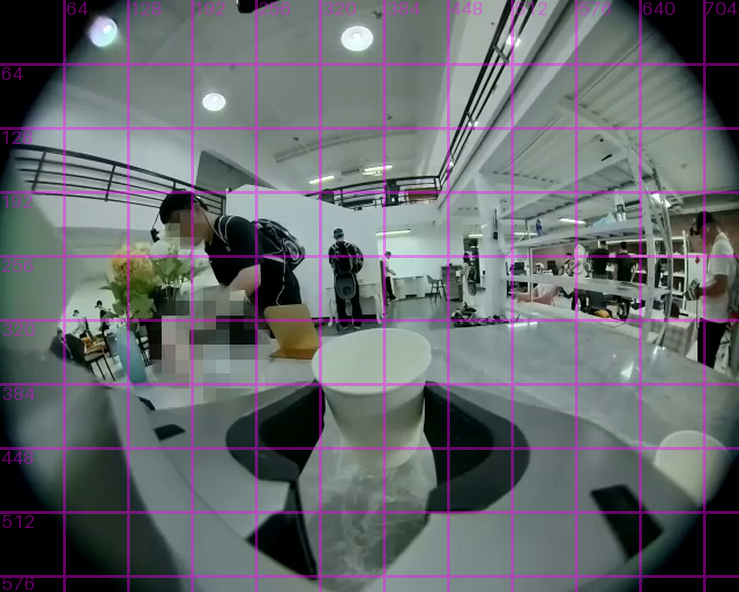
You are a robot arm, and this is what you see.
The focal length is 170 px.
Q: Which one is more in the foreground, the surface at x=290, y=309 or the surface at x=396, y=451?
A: The surface at x=396, y=451.
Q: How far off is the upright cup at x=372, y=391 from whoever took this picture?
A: Estimated at 6.8 centimetres.
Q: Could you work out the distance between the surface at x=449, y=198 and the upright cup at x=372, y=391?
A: Somewhere around 451.0 centimetres.
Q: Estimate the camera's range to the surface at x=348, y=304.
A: It's 302.2 centimetres away.
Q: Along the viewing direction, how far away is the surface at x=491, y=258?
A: The depth is 222.8 centimetres.
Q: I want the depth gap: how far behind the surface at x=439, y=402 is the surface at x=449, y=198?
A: It's 342.7 centimetres deeper.
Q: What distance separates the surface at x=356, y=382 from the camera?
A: Its depth is about 7.4 centimetres.
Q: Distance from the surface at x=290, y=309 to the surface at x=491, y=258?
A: Somewhere around 273.1 centimetres.
